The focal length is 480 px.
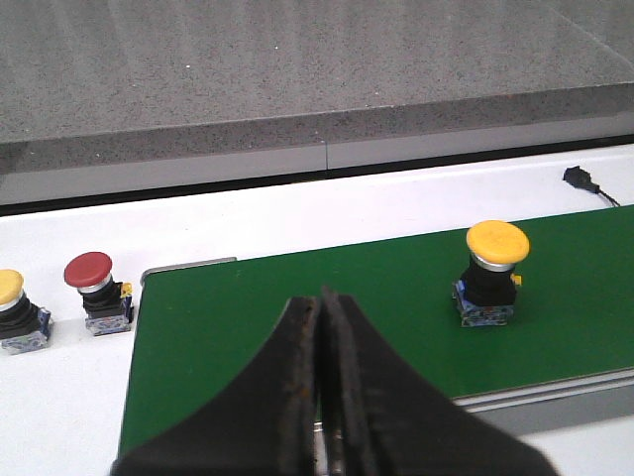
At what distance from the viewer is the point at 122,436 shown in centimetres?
30.7

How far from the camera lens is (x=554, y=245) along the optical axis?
1.344 ft

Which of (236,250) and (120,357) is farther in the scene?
(236,250)

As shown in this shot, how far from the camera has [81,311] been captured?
18.42 inches

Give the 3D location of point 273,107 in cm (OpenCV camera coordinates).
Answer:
(-5.0, -12.3, 55.0)

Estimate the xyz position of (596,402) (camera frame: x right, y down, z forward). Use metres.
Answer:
(0.199, 0.133, 0.349)

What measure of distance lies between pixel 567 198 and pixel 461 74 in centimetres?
18.9

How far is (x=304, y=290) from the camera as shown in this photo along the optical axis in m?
0.388

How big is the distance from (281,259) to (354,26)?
45.2 cm

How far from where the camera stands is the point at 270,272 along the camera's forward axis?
1.319ft

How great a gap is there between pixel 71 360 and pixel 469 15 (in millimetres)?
686

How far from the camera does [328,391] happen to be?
0.346 feet

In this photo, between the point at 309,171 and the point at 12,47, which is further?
the point at 12,47

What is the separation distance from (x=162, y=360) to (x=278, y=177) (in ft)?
1.003

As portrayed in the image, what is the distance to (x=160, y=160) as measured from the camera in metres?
0.561

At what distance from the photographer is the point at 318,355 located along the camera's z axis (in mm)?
111

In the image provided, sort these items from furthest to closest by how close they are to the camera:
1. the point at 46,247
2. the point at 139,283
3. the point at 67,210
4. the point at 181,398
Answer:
the point at 67,210 → the point at 46,247 → the point at 139,283 → the point at 181,398

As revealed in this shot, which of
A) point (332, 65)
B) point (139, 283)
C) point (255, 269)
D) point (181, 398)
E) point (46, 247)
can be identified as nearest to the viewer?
point (181, 398)

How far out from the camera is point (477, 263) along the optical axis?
12.97 inches

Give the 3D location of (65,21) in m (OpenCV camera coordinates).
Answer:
(-0.403, -0.311, 0.784)

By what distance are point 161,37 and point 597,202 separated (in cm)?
61.9

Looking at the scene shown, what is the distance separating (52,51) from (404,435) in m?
0.788

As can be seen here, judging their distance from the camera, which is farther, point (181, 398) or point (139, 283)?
point (139, 283)
